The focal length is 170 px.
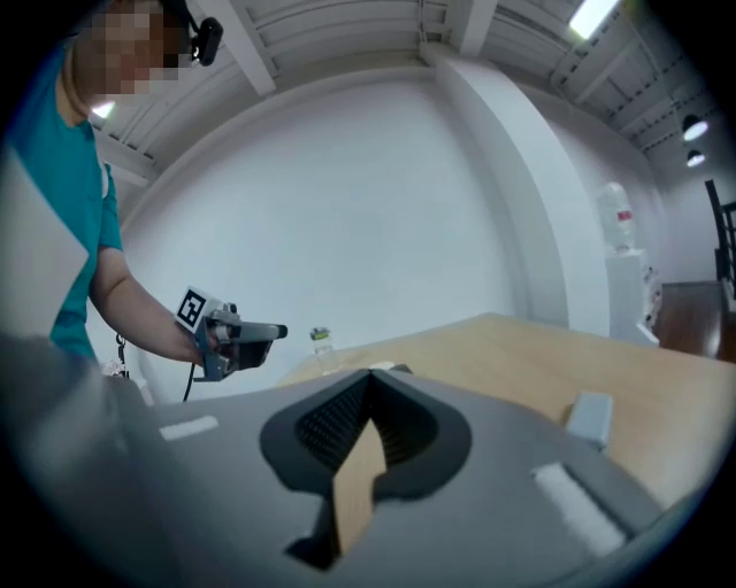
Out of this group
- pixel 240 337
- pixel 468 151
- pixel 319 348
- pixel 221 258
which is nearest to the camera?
pixel 240 337

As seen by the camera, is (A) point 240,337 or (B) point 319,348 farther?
(B) point 319,348

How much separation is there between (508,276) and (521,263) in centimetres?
12.4

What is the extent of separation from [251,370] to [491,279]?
147.1 cm

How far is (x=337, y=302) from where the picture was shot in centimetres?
85.2

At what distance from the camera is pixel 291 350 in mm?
870

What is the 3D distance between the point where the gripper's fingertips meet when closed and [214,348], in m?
0.262

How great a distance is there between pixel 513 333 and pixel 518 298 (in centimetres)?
47.1

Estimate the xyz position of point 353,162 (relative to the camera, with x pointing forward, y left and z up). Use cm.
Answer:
(83.9, 8.8, 70.9)

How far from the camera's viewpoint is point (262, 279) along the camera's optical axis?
0.875m

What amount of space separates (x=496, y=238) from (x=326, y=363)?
3.350 ft

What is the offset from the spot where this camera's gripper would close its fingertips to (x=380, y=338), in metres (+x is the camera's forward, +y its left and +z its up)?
(0.734, -0.059, -0.188)

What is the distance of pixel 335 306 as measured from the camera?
853mm

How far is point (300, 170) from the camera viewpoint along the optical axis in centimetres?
85.7

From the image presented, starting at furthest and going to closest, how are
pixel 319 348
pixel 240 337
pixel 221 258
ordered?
pixel 221 258 → pixel 319 348 → pixel 240 337

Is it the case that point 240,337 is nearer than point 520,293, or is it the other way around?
point 240,337

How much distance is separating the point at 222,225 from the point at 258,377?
0.991 meters

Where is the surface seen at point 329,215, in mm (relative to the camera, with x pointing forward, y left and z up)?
(849, 207, 387)

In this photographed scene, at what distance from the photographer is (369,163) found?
32.85 inches

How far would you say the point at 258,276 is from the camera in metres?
0.877

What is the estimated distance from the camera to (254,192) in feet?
2.876

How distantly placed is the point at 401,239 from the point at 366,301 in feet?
1.158

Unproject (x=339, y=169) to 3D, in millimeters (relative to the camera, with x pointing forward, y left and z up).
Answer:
(844, 164, 667)

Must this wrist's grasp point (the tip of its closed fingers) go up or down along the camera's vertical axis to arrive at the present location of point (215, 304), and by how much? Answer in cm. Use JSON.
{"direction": "up", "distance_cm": 2.8}

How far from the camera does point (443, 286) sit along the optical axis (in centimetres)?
82.3

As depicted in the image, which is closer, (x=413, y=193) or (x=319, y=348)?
(x=319, y=348)

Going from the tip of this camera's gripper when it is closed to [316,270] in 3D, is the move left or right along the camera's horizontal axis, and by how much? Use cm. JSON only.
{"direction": "left", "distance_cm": 26.0}
